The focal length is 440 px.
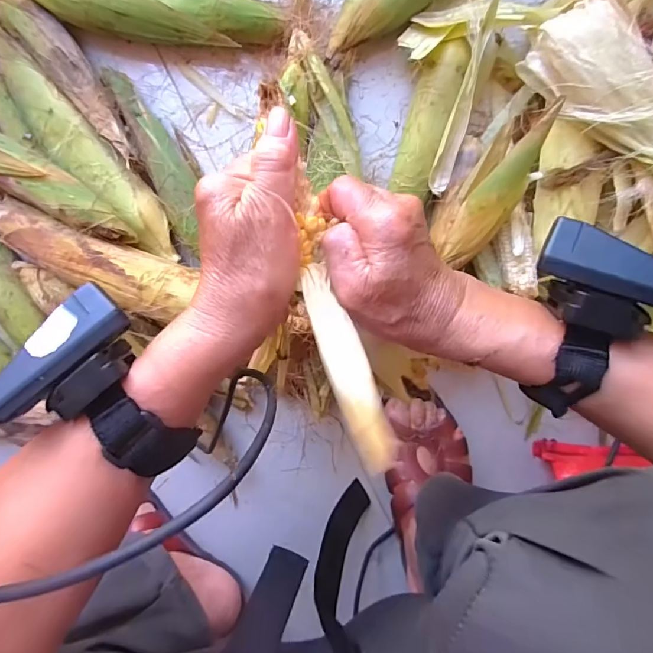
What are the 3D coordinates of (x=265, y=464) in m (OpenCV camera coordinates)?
(-0.069, 0.152, 0.501)

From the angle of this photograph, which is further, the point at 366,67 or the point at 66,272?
the point at 366,67

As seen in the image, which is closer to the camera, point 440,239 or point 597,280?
point 597,280

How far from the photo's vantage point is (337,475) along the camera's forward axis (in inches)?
19.76

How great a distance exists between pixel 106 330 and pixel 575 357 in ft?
0.74

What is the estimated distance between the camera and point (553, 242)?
21.5 cm

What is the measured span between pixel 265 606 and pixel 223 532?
0.624 feet

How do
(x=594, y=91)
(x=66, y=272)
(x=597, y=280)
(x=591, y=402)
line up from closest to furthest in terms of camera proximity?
(x=597, y=280) → (x=591, y=402) → (x=594, y=91) → (x=66, y=272)

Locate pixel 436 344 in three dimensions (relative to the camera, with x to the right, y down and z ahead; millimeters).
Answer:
(60, 9, 243)

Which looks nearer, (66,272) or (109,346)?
(109,346)

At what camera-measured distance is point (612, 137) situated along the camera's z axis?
13.18 inches

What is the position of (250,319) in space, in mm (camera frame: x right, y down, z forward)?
(-38, -4, 216)

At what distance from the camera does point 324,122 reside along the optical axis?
0.39 meters

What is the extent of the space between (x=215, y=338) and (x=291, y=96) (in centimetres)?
26.5

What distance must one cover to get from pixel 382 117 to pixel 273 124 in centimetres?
25.4

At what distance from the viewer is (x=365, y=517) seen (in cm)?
51.4

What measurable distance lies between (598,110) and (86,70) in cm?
43.7

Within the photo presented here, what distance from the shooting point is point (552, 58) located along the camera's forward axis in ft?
1.10

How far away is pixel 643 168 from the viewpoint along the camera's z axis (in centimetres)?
32.7

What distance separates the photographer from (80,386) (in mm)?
201

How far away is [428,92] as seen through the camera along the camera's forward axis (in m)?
0.38

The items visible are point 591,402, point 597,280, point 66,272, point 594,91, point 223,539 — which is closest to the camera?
point 597,280

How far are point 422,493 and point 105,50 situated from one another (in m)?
0.53
